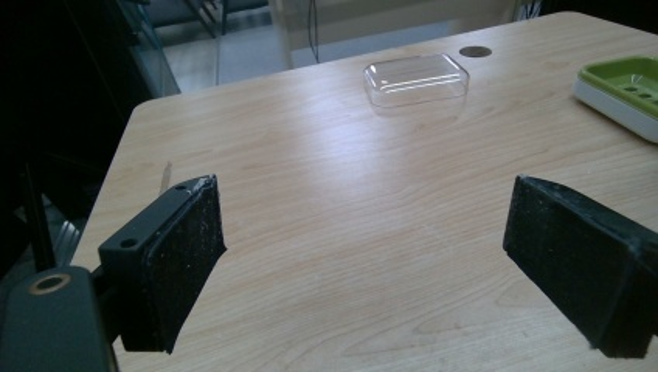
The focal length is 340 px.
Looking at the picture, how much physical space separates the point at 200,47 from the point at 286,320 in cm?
310.2

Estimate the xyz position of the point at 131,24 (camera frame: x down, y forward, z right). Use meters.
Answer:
(-0.654, 1.344, -0.797)

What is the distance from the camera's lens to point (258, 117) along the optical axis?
17.40 inches

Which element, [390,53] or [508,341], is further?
[390,53]

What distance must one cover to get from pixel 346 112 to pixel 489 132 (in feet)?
0.542

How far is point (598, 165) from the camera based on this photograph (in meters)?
0.293

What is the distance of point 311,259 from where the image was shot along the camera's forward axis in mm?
260

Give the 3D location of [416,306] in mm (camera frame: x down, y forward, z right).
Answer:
(79, 220, 57)

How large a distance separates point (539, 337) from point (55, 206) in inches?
68.41

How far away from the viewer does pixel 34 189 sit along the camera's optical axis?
1.149 meters

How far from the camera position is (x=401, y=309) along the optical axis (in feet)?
0.721

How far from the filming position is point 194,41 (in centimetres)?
300.3

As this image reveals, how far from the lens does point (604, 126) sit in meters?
0.331

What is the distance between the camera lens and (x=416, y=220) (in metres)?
0.274

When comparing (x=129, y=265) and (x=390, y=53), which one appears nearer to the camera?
(x=129, y=265)

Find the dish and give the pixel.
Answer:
(621, 89)

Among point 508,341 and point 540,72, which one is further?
point 540,72

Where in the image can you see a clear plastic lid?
(416, 76)
